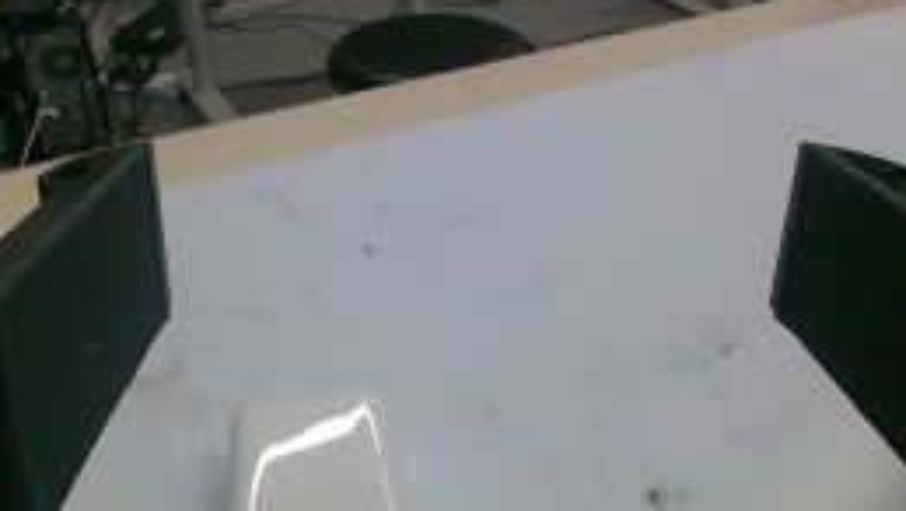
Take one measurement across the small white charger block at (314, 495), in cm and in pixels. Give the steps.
Actual size ≈ 4.3 cm
Opposite edges: (232, 495), (393, 495)
Size in pixels = 393 - 232 = 161 px
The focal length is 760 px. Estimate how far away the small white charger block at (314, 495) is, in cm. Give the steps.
Depth = focal length * actual size / size in pixels = 760 * 4.3 / 161 = 20.3 cm
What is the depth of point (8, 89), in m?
1.449
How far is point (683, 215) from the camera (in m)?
0.359
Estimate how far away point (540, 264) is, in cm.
33.0
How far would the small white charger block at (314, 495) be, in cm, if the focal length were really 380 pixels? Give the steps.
Depth = focal length * actual size / size in pixels = 380 * 4.3 / 161 = 10.1 cm
